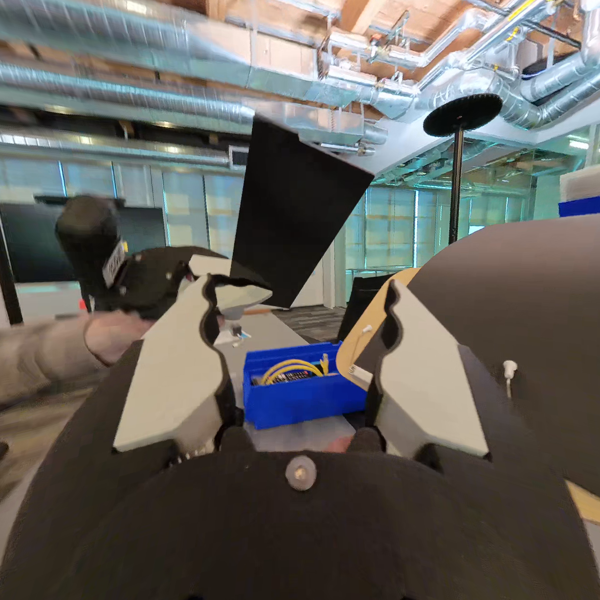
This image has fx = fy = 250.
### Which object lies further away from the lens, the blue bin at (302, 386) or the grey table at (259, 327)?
The grey table sits farther back.

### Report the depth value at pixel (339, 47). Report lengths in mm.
Roughly 2333 mm.

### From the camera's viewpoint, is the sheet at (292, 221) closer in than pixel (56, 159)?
yes

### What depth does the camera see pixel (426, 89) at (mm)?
About 2748 mm.

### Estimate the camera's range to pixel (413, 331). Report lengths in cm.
Roughly 9.1 cm.

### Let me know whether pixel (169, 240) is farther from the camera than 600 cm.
no

